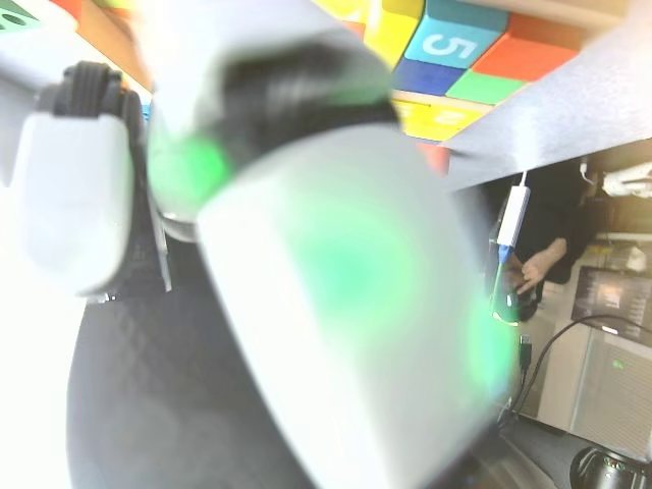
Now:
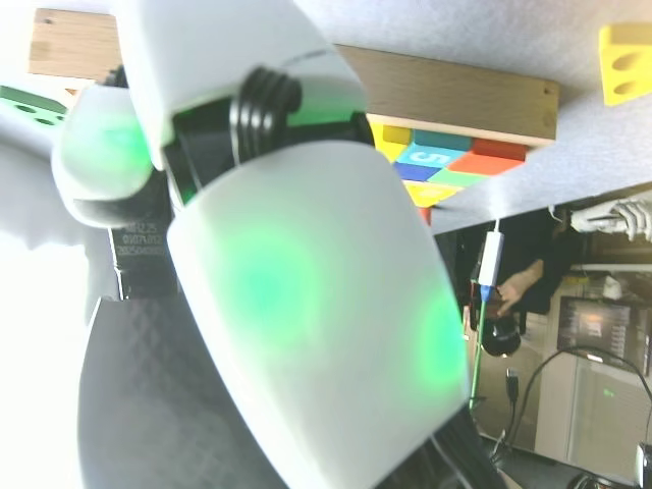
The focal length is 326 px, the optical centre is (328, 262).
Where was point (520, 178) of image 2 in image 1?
[559, 110]
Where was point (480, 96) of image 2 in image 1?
out of view
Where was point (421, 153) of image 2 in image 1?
[437, 37]
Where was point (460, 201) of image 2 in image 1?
[484, 144]
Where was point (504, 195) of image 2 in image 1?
[537, 136]
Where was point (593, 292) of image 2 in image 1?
[615, 263]
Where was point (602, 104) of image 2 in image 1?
out of view
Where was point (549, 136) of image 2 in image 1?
[616, 9]
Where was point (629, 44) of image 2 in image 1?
out of view
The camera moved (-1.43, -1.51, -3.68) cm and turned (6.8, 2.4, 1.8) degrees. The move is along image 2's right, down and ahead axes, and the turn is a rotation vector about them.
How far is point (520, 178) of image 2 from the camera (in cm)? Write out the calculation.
Same point in image 1: (559, 110)
Lens distortion: too large to triangulate
Depth: about 30.1 cm
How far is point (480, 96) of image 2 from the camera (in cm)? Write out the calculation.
Same point in image 1: out of view, so can't triangulate
Depth: about 14.6 cm
